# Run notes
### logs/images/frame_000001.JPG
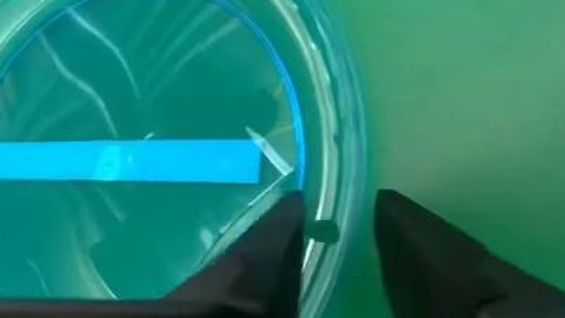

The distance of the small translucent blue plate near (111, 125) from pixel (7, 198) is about 1.5 inches.
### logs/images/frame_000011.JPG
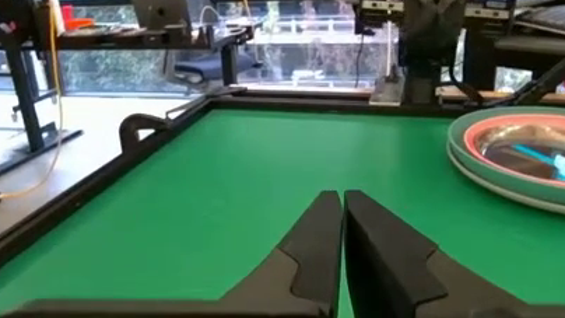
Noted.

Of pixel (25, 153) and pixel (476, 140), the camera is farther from pixel (25, 153).
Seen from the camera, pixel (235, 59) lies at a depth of 90.0 inches.
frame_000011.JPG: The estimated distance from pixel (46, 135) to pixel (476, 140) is 118.2 inches.
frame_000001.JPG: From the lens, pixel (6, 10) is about 5.8 inches away.
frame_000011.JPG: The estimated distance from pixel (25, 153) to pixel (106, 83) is 35.1 inches.
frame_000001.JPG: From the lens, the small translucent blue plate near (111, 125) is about 5.1 inches away.
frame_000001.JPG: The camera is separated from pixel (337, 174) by 4.2 inches.
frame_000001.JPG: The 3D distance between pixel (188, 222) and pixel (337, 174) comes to 1.5 inches.
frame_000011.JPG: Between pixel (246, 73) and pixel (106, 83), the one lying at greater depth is pixel (106, 83).
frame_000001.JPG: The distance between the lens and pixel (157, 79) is 5.0 inches.
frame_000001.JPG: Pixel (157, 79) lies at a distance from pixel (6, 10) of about 2.5 inches.
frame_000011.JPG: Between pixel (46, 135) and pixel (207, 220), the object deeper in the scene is pixel (46, 135).
